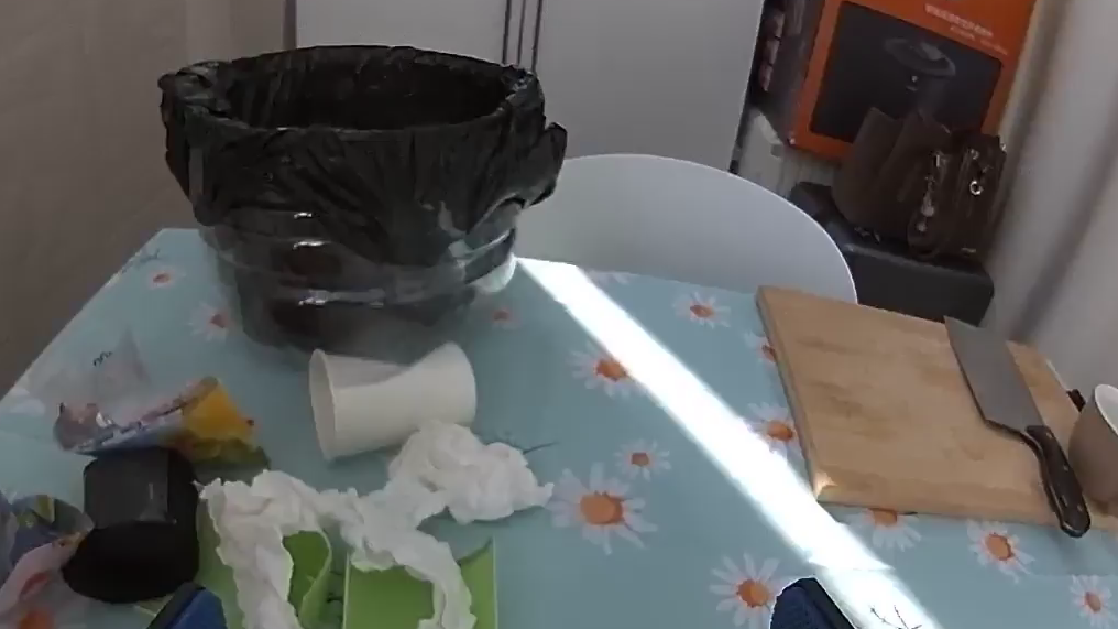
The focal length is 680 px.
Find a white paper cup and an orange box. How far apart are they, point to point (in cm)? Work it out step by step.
White paper cup: pixel (366, 404), depth ≈ 36.7 cm
Orange box: pixel (905, 11), depth ≈ 87.1 cm
Difference across the image ≈ 104.0 cm
Depth difference = 87.1 - 36.7 = 50.4 cm
Total distance = √(difference across the image² + depth difference²) = √(104.0² + 50.4²) = 115.6 cm
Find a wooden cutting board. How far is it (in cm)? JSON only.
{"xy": [891, 429], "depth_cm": 44.3}
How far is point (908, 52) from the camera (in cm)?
92.1
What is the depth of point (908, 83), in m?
0.961
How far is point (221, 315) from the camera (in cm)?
51.5
